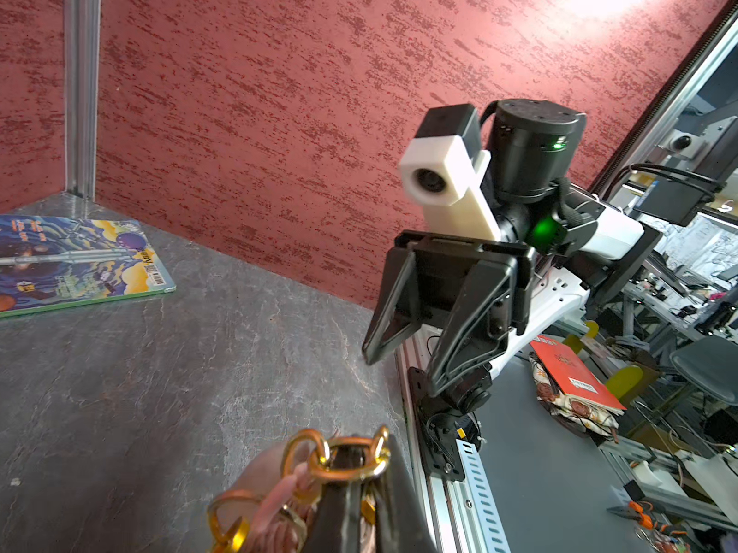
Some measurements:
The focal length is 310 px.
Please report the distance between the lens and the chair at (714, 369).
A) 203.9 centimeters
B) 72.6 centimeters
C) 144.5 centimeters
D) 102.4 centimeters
A
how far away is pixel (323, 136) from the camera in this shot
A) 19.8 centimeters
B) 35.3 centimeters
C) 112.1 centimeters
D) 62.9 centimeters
D
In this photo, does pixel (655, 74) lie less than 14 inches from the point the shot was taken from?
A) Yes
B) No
B
